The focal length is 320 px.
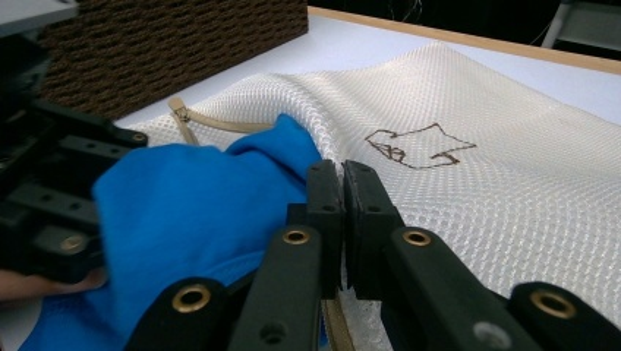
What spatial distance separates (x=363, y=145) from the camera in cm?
22.2

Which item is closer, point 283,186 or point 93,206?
point 93,206

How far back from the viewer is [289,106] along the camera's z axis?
17.5 cm

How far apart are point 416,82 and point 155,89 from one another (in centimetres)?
27.2

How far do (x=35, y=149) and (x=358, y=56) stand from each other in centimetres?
34.4

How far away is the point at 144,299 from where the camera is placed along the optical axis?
0.090 m

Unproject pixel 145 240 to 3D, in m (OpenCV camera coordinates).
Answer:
(-0.050, 0.020, 0.097)

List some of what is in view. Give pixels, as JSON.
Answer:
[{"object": "blue cloth", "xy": [191, 212]}, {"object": "cream mesh bag", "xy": [469, 176]}]

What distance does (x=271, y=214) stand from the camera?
12.1 cm

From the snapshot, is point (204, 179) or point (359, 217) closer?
point (359, 217)

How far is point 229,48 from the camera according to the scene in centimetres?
38.7

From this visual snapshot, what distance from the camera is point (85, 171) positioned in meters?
0.151

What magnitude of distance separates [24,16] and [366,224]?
0.132 m

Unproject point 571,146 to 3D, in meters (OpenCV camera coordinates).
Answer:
(0.192, -0.022, 0.230)

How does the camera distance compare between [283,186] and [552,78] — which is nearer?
[283,186]

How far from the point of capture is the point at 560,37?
1273mm

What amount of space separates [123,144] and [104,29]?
0.198 m

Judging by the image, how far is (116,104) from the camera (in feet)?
1.064
